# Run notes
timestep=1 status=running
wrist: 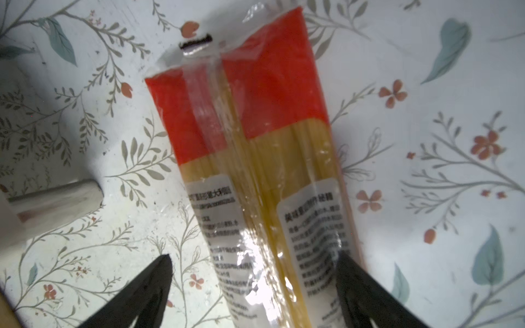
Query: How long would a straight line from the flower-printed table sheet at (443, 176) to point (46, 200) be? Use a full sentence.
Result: The 3D distance between the flower-printed table sheet at (443, 176) and point (46, 200) comes to 22.5 centimeters.
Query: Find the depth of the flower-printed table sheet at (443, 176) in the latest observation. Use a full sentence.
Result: Seen from the camera, the flower-printed table sheet at (443, 176) in the latest observation lies at a depth of 9.5 centimeters.
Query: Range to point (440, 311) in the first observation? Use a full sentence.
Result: From where the picture was taken, point (440, 311) in the first observation is about 10.5 centimeters away.
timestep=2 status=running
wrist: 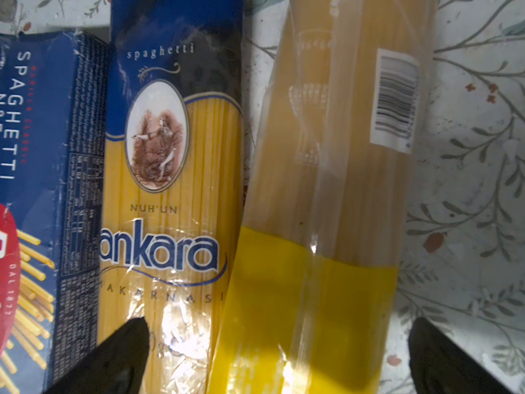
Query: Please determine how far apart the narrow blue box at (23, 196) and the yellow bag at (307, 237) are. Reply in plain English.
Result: Straight-line distance, the narrow blue box at (23, 196) to the yellow bag at (307, 237): 15.5 centimeters.
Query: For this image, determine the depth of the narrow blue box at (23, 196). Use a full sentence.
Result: The narrow blue box at (23, 196) is at a depth of 15.2 centimeters.
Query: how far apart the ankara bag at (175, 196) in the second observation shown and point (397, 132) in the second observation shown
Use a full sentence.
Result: The real-world distance between the ankara bag at (175, 196) in the second observation shown and point (397, 132) in the second observation shown is approximately 11.1 centimeters.
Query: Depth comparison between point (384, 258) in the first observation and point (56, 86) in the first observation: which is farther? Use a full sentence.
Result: Out of point (384, 258) in the first observation and point (56, 86) in the first observation, the one further from the camera is point (56, 86) in the first observation.
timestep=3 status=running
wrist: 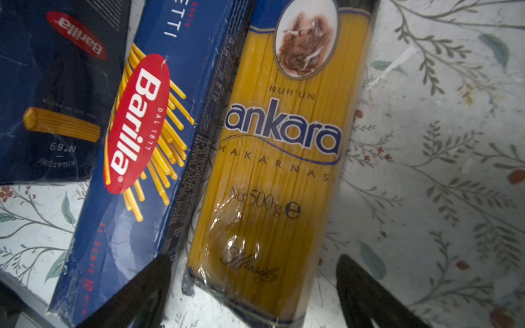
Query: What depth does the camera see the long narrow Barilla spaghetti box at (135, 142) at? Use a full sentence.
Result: Seen from the camera, the long narrow Barilla spaghetti box at (135, 142) lies at a depth of 11.1 centimeters.
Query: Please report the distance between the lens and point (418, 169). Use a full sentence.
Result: By my estimate, point (418, 169) is 12.1 centimeters from the camera.
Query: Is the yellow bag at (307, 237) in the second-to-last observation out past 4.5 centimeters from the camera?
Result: yes
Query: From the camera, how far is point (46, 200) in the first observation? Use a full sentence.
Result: The distance from the camera to point (46, 200) in the first observation comes out to 11.1 centimeters.
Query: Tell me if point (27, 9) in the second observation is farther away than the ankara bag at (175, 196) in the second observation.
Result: yes
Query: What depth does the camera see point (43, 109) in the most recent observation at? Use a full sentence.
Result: From where the picture was taken, point (43, 109) in the most recent observation is about 11.1 centimeters away.
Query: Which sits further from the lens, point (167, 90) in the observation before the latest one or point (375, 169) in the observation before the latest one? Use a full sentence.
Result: Between point (375, 169) in the observation before the latest one and point (167, 90) in the observation before the latest one, the object deeper in the scene is point (167, 90) in the observation before the latest one.
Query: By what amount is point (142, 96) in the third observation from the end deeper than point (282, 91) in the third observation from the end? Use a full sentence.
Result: From the camera, point (142, 96) in the third observation from the end is more distant than point (282, 91) in the third observation from the end by 4.2 centimeters.
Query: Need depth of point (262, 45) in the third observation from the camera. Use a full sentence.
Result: Along the camera's viewing axis, point (262, 45) in the third observation is 12.2 centimeters out.
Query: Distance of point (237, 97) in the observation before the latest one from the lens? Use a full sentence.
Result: The camera sees point (237, 97) in the observation before the latest one at a depth of 14.4 centimeters.
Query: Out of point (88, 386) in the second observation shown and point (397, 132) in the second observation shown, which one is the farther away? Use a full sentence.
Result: Of point (88, 386) in the second observation shown and point (397, 132) in the second observation shown, the one with the larger depth is point (397, 132) in the second observation shown.
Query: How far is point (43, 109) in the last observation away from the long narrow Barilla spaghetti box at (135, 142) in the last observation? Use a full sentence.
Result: In the real scene, point (43, 109) in the last observation and the long narrow Barilla spaghetti box at (135, 142) in the last observation are separated by 6.0 centimeters, point to point.
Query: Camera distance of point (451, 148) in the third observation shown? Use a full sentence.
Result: Point (451, 148) in the third observation shown lies at roughly 11.8 centimeters from the camera.
